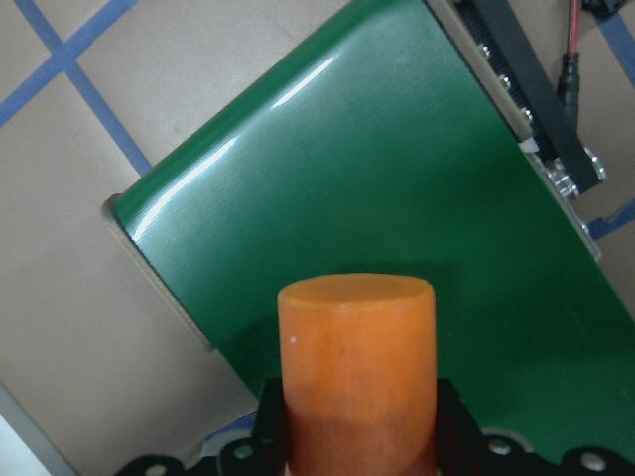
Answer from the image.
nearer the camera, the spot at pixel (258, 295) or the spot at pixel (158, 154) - the spot at pixel (258, 295)
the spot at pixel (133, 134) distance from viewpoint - 26.2 cm
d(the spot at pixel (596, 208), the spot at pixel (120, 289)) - 27.7 cm
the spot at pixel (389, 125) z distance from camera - 17.1 cm
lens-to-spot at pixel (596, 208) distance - 23.6 cm
